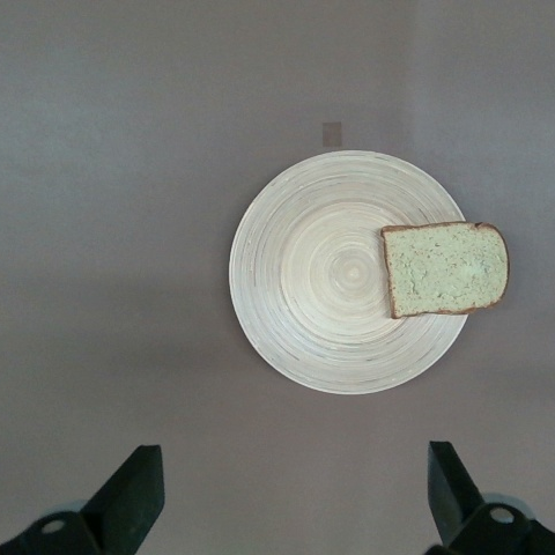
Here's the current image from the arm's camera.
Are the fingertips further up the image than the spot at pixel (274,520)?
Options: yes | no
yes
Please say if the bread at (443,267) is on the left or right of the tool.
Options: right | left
right
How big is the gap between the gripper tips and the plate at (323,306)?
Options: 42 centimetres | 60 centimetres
42 centimetres
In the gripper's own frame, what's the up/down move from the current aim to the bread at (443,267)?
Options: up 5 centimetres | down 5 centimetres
up 5 centimetres
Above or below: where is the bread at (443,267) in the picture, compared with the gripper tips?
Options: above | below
above
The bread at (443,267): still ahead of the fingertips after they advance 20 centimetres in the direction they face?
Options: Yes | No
Yes
